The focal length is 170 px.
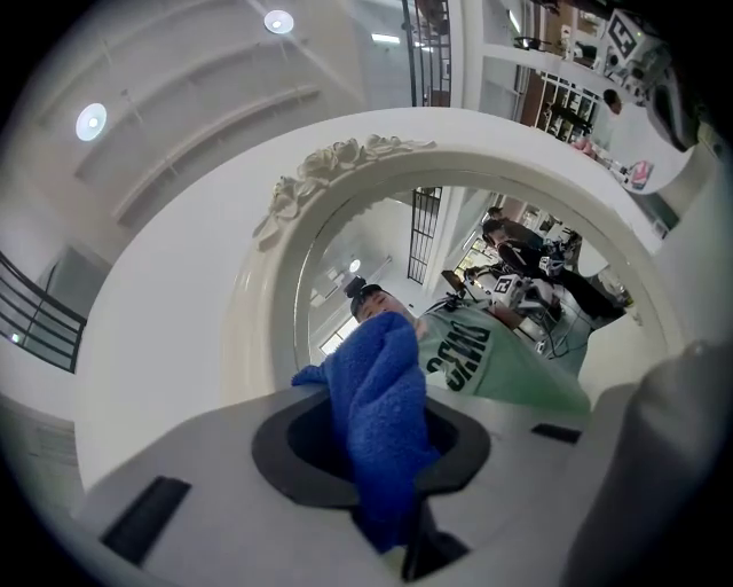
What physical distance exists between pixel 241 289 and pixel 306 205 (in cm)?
10.6

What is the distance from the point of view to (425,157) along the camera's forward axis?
0.719ft

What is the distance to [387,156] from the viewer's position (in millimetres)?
210

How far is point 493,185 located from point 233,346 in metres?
0.402

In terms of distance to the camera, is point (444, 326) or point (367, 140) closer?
point (367, 140)

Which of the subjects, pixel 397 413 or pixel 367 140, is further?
pixel 367 140

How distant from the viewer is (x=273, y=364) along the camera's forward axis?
0.095 metres

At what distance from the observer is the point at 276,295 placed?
0.121 metres

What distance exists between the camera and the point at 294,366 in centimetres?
11.1

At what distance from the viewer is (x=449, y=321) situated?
56.6 cm

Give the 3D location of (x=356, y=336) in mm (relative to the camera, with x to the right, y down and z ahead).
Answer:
(-5, 24, 90)

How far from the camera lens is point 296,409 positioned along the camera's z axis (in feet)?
0.219

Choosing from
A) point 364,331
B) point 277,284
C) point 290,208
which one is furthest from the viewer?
point 290,208

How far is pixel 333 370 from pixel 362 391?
0.020 meters

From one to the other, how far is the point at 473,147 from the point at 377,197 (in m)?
0.192

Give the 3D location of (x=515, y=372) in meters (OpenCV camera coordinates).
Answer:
(0.409, 0.221, 0.363)

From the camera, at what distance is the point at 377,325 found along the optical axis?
0.093m
